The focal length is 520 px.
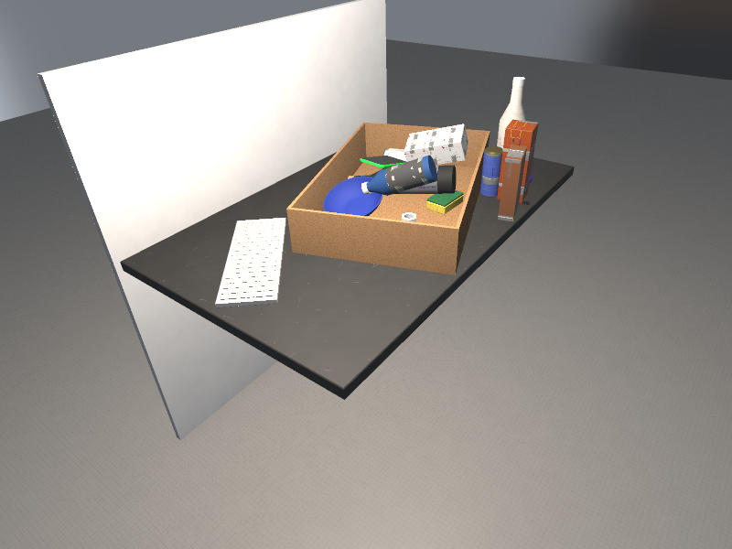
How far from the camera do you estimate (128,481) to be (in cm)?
156.4

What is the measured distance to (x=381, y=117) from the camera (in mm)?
1970

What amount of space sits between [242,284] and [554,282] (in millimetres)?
1584

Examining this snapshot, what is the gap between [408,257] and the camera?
119.2 cm

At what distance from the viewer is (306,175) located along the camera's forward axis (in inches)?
65.09

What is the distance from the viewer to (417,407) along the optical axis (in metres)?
1.754

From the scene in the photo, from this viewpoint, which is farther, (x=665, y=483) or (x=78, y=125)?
(x=665, y=483)

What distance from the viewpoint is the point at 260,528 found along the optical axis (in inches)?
56.35

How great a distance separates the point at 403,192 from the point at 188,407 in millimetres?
953

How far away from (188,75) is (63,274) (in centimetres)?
164.6

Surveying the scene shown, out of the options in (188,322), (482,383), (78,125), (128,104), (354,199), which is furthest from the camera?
(482,383)

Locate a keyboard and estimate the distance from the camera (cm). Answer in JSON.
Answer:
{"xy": [253, 263], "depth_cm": 121.9}

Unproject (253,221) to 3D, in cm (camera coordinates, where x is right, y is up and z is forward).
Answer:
(-29.6, 13.9, 138.3)

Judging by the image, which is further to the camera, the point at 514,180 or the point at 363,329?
the point at 514,180

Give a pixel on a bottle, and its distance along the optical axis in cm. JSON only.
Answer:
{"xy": [403, 177], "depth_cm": 126.3}

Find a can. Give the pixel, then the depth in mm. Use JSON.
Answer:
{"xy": [491, 171], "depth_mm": 1435}

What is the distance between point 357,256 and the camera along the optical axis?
4.050 feet

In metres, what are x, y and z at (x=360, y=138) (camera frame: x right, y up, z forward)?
(-0.019, 0.427, 1.646)

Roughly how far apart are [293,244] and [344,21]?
2.699 ft

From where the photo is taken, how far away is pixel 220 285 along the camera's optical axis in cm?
116.0

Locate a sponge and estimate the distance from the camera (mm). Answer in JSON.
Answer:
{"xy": [444, 201], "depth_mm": 1403}
